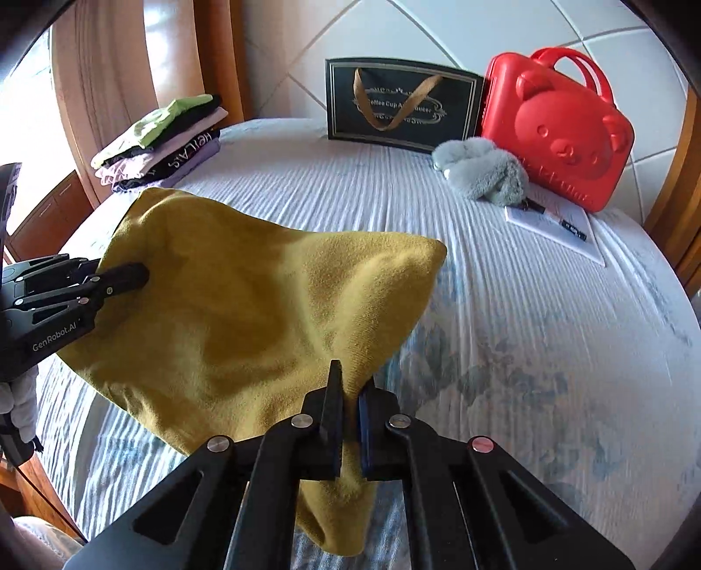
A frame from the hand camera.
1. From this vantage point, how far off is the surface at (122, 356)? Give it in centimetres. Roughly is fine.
About 15 cm
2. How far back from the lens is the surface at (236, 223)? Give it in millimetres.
About 196 mm
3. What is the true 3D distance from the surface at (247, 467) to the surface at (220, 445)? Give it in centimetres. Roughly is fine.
About 1 cm
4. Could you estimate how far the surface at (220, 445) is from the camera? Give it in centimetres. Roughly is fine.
About 6 cm
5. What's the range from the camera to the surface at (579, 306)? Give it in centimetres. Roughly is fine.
About 23 cm
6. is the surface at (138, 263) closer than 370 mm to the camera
Yes
